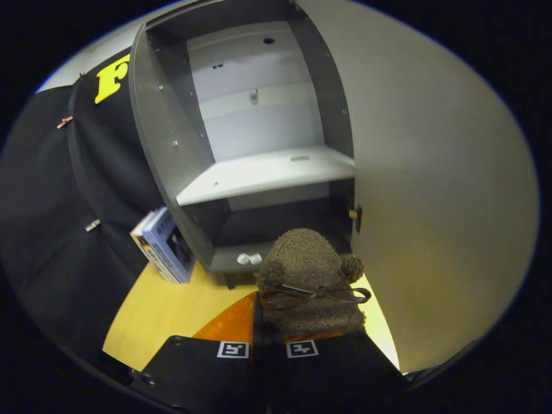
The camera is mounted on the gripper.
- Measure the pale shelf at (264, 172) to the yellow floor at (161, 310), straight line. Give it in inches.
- A straight line from the pale shelf at (264, 172) to the yellow floor at (161, 310) would be 22.1 inches long.
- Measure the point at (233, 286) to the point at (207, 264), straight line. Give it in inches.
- A straight line from the point at (233, 286) to the point at (207, 264) would be 5.8 inches long.
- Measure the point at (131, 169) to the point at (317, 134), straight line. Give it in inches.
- A straight line from the point at (131, 169) to the point at (317, 134) would be 28.5 inches long.
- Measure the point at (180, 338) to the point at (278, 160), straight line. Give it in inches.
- A straight line from the point at (180, 338) to the point at (278, 160) would be 17.1 inches long.
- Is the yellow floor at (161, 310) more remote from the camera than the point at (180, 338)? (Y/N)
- Y
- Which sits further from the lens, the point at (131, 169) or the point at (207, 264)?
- Out of the point at (207, 264) and the point at (131, 169), the one further from the camera is the point at (131, 169).
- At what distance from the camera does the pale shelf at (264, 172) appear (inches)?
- Along the camera's viewing axis, the pale shelf at (264, 172) is 14.5 inches out.
